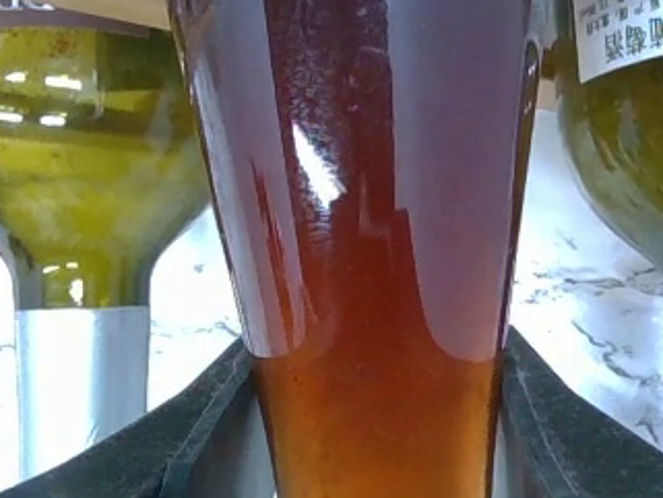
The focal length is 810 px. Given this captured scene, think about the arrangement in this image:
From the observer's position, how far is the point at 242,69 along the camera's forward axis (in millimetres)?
100

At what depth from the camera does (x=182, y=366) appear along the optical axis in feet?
0.890

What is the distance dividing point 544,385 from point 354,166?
0.128 ft

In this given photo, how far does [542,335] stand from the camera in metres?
0.254

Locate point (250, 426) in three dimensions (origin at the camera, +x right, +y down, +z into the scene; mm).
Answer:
(-11, 24, 111)

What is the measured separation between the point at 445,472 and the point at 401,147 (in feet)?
0.158

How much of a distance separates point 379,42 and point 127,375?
0.372 ft

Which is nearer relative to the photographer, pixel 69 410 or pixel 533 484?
pixel 533 484

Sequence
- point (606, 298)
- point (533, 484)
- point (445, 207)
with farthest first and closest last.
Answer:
point (606, 298)
point (445, 207)
point (533, 484)

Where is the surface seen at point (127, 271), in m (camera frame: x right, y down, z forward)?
(-0.044, 0.005, 0.184)

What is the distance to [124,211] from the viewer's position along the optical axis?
0.178 metres

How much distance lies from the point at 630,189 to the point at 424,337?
3.48 inches

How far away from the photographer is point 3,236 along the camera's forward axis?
0.603ft

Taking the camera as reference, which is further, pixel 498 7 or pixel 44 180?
pixel 44 180

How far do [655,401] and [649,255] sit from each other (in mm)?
83

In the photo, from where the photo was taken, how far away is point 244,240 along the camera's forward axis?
0.111 m

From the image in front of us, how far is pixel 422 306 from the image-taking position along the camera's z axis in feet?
0.351

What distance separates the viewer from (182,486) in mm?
81

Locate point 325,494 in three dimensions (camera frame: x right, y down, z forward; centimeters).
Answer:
(-0.1, 3.5, 11.7)

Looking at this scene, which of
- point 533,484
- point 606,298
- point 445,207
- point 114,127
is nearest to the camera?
point 533,484

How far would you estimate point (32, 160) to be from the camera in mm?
172
